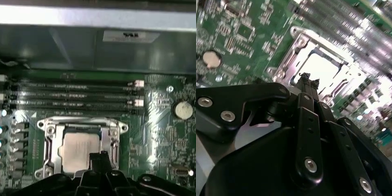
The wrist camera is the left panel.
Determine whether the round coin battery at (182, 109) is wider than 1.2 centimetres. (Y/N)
Y
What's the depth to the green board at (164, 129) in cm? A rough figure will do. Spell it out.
twenty-one centimetres
